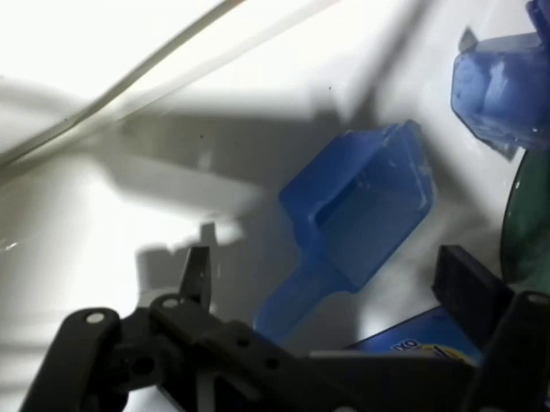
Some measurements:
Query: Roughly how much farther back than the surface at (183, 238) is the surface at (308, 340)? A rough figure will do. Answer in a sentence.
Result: It's 0.08 m deeper.
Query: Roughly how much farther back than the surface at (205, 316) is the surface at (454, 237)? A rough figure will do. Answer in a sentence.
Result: It's 0.25 m deeper.
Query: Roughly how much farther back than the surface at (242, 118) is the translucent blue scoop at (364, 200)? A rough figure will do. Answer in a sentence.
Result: It's 0.04 m deeper.
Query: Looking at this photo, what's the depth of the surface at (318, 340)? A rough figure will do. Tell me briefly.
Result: Close to 0.29 m.
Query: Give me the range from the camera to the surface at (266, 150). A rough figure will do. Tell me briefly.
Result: Roughly 0.22 m.
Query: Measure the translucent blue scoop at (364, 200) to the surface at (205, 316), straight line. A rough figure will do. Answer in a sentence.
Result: That's roughly 0.16 m.
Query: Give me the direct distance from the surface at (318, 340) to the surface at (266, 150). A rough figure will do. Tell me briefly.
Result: Around 0.14 m, point to point.
